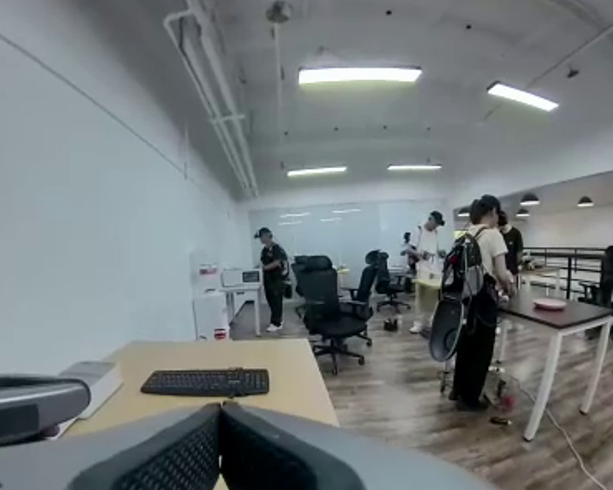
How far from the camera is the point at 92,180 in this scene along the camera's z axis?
91.9 cm

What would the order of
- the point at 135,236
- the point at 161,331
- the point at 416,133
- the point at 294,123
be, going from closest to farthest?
1. the point at 135,236
2. the point at 161,331
3. the point at 294,123
4. the point at 416,133

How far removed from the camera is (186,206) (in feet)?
7.656

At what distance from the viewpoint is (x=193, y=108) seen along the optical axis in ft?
9.342

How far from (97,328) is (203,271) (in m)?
1.440

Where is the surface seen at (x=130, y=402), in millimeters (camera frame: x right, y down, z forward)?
(-512, 486, 546)

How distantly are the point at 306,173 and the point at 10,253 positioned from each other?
17.956 ft

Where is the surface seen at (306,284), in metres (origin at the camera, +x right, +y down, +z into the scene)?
(0.008, 0.414, 2.662)

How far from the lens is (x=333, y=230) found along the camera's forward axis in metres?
5.604

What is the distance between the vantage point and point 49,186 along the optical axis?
63.8cm

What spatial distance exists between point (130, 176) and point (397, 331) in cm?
357.6

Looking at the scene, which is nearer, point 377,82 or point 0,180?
point 0,180

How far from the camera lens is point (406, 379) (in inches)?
83.94

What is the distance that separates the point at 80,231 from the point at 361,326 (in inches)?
95.61

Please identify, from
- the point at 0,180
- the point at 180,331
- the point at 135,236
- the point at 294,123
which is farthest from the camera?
the point at 294,123

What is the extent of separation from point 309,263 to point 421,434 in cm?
186.4

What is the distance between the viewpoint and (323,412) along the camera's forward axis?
0.607 m

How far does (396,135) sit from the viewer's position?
18.201ft

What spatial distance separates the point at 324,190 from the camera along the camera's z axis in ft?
18.519

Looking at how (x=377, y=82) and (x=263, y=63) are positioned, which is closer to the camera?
(x=263, y=63)

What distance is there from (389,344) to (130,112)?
11.334 feet

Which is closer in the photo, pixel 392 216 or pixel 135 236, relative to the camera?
pixel 135 236

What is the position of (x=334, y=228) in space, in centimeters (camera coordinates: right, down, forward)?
(60.9, -35.7, 561.0)
